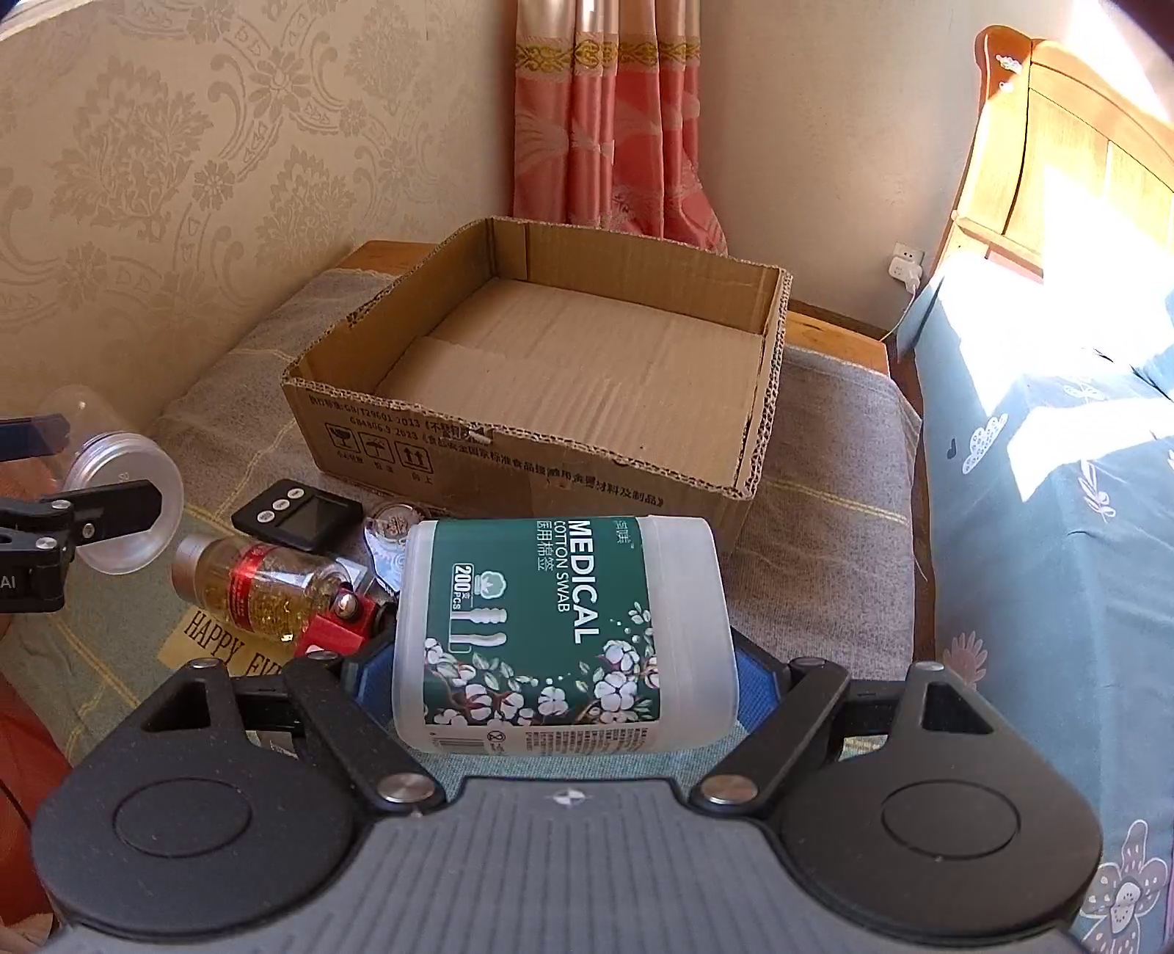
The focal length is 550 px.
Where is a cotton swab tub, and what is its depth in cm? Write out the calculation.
Pixel: (562, 632)
Opposite edges: (397, 640), (729, 632)
Apparent span = sqrt((729 - 397)**2 + (640 - 632)**2) = 332 px
Real span ~ 7.2 cm
Depth = focal length * real span / apparent span = 550 * 7.2 / 332 = 11.9 cm
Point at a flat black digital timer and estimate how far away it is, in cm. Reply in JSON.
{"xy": [298, 518], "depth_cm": 28.6}
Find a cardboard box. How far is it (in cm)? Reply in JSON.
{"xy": [558, 412], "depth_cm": 33.5}
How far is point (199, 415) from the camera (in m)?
0.353
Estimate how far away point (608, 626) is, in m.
0.115
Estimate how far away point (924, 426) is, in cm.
94.9
